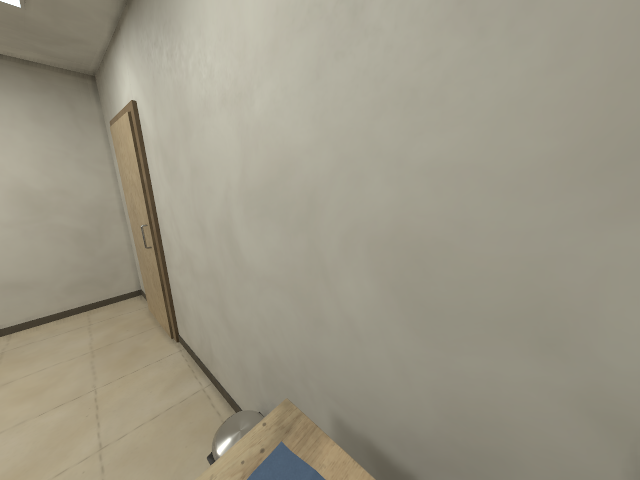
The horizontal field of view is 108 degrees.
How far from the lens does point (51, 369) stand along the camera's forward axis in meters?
1.915

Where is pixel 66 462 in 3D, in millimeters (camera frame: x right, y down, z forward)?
(-1405, 1233, 1283)

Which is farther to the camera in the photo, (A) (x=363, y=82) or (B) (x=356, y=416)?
(B) (x=356, y=416)

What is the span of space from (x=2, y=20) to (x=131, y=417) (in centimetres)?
288.7

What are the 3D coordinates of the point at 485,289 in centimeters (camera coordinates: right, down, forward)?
(33.1, 9.9, 46.4)

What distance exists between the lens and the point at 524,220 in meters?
0.405

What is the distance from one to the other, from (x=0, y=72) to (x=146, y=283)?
7.366 ft

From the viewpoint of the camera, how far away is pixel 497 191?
1.383 feet

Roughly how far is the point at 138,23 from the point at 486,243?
215.7cm

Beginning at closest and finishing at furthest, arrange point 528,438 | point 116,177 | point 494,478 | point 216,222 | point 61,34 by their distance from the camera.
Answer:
point 528,438 < point 494,478 < point 216,222 < point 61,34 < point 116,177

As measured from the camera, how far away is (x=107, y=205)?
274.7cm

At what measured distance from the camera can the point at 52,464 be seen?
4.182 ft

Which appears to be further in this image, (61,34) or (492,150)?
(61,34)

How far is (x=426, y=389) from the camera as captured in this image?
0.593 m

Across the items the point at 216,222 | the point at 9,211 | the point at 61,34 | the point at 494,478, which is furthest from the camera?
the point at 9,211

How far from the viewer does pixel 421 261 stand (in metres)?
0.538

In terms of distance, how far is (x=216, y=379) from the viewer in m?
1.717

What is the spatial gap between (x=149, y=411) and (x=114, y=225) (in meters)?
2.281

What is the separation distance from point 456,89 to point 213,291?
1477 mm

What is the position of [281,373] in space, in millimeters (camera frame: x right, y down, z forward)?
(-177, 615, 1068)

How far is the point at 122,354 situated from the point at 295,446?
92.76 inches

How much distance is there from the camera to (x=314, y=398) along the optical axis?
0.931 metres

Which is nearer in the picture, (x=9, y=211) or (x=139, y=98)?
(x=139, y=98)
